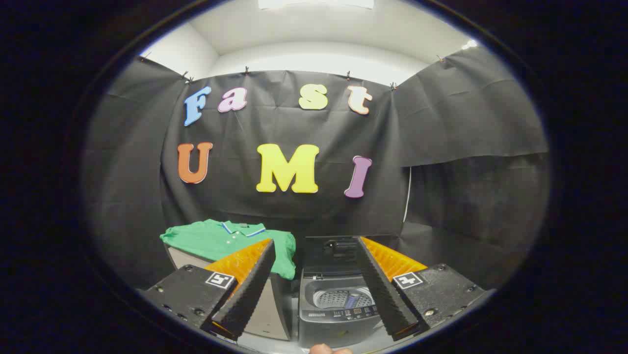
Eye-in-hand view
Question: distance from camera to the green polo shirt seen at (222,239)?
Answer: The green polo shirt seen at (222,239) sits about 15.8 inches away.

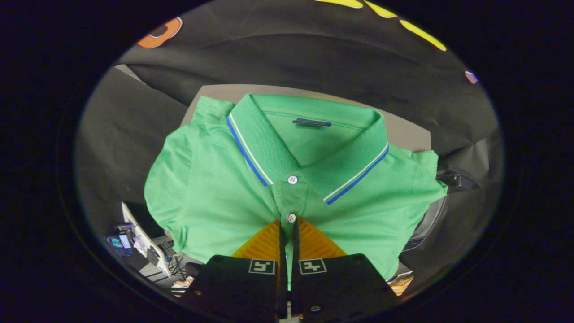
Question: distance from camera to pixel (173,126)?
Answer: Pixel (173,126) sits about 25.6 inches away.

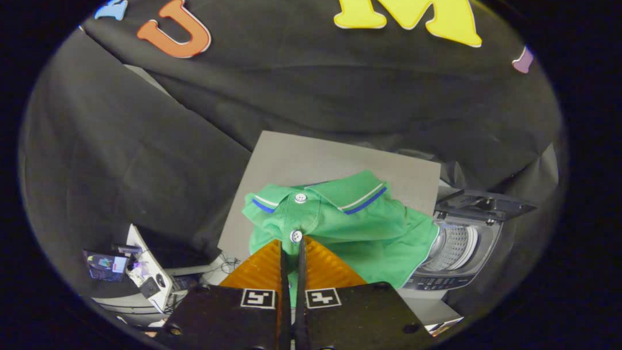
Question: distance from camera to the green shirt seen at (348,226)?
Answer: The green shirt seen at (348,226) sits about 5.6 inches away.

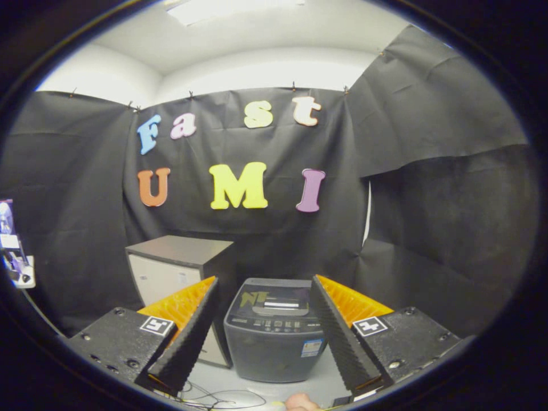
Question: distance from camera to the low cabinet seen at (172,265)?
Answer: The low cabinet seen at (172,265) sits about 19.7 inches away.

